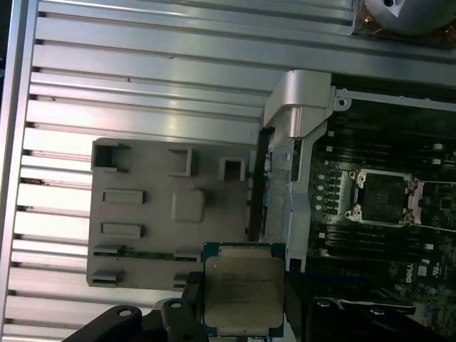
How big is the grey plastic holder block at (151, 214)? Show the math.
Physical size ≈ 21.8 cm
Edge pixels: (90, 211), (247, 220)
Size in pixels = √((247 - 90)² + (220 - 211)²) = 157 px
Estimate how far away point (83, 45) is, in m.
0.401
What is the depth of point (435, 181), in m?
0.391
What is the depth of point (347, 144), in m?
0.387
